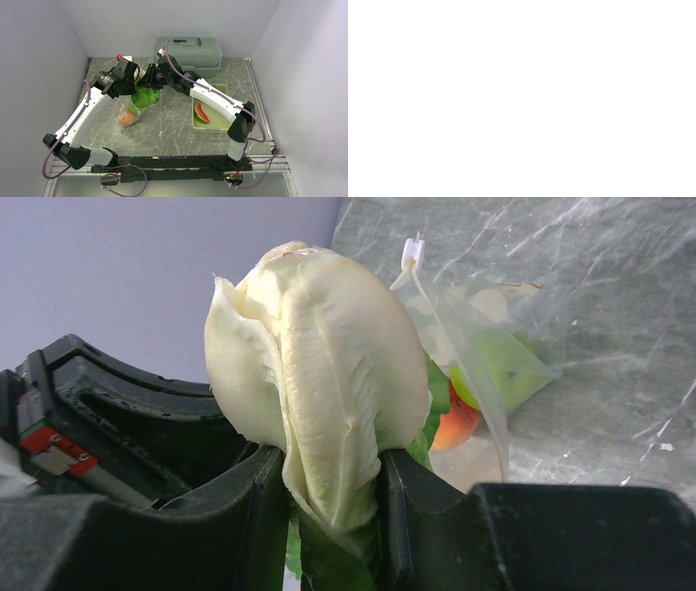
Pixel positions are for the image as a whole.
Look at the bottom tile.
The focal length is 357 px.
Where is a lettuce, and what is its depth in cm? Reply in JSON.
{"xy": [316, 372], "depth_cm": 9.4}
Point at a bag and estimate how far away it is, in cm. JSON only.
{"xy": [485, 354], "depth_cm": 33.3}
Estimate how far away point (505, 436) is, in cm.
36.7
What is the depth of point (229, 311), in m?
0.101
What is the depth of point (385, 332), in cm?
10.1
